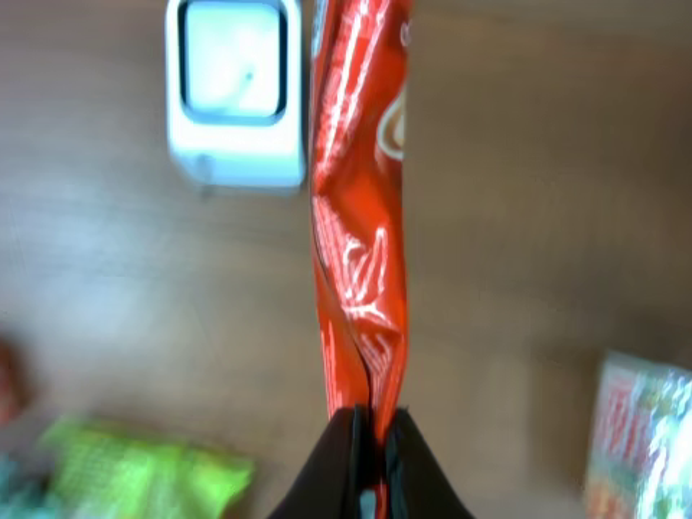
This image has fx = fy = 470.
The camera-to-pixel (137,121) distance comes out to 15 in.
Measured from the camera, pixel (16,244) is 15 in away.
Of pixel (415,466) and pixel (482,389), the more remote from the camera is pixel (482,389).
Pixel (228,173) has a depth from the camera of 14 in.
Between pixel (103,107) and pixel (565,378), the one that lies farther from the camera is pixel (103,107).
